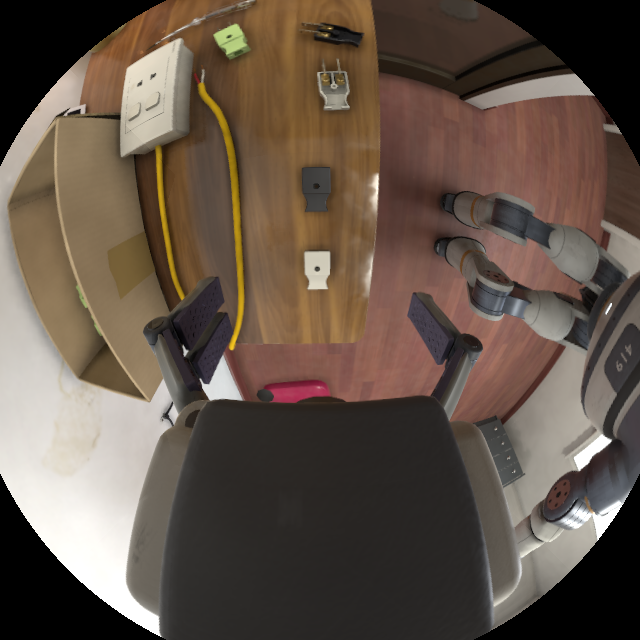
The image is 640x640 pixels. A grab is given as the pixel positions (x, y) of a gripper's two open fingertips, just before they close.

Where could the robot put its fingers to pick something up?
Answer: [[212, 55], [257, 34]]

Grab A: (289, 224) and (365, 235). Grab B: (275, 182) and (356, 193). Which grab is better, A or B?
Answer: B

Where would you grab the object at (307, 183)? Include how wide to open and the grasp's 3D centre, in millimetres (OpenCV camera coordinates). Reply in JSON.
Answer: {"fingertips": [[291, 190], [342, 190]], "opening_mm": 46, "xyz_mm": [-3, -116, 166]}

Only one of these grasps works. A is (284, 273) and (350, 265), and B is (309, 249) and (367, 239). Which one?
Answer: A

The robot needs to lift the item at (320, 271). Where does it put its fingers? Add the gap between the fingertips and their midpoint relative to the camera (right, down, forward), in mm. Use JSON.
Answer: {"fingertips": [[295, 270], [340, 270]], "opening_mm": 46, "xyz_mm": [-2, -50, 212]}

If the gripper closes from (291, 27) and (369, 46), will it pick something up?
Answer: Yes

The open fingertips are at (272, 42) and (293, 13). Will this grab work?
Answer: No

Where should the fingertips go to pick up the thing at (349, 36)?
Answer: [[322, 49], [337, 22]]

